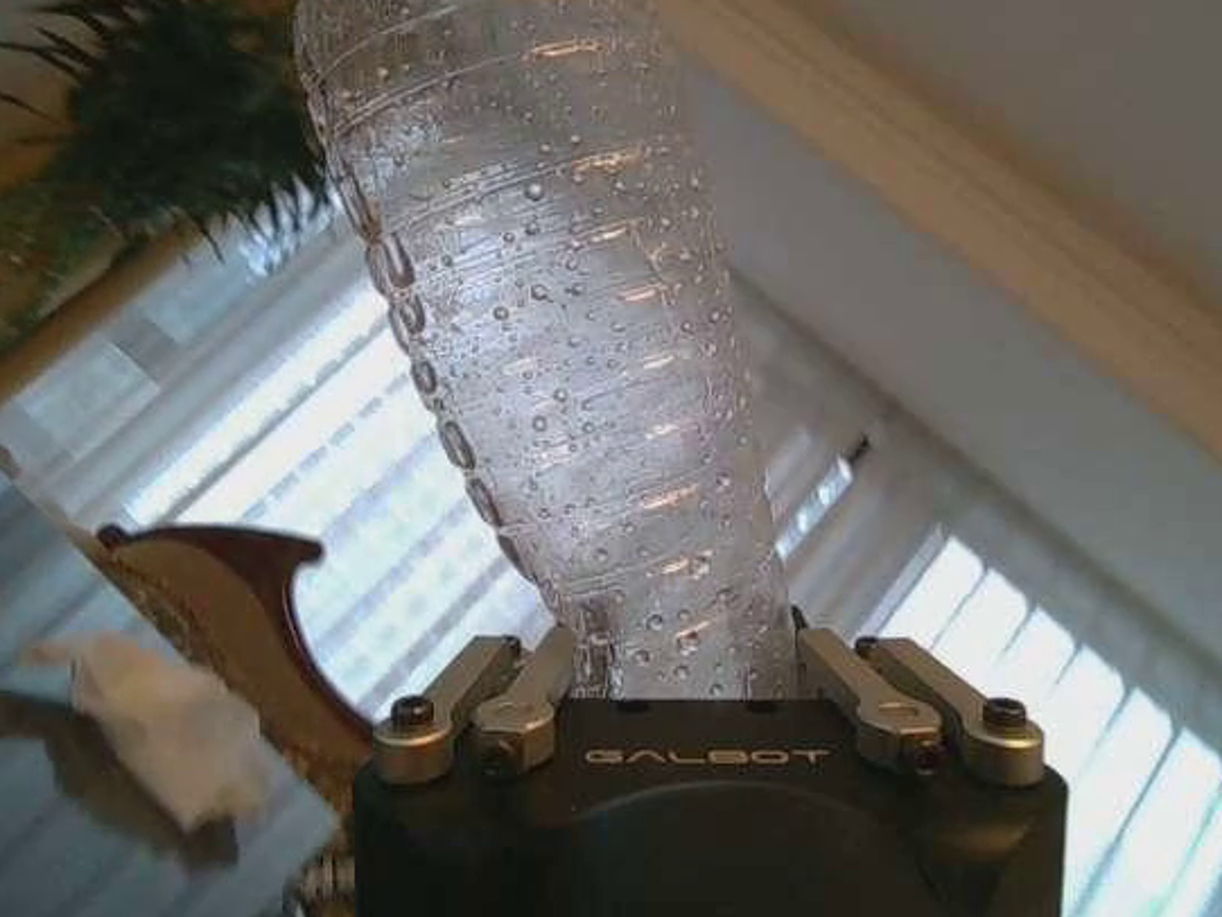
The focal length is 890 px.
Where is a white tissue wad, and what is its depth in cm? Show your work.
Pixel: (179, 730)
Edges: (118, 755), (208, 673)
Size in the image = √((208 - 118)² + (755 - 673)²) = 122 px
Actual size ≈ 6.3 cm
Depth = focal length · actual size / size in the image = 890 · 6.3 / 122 = 46.0 cm
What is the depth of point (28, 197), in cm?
191.2
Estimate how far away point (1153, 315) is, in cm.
190.5
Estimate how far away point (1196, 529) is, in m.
2.05
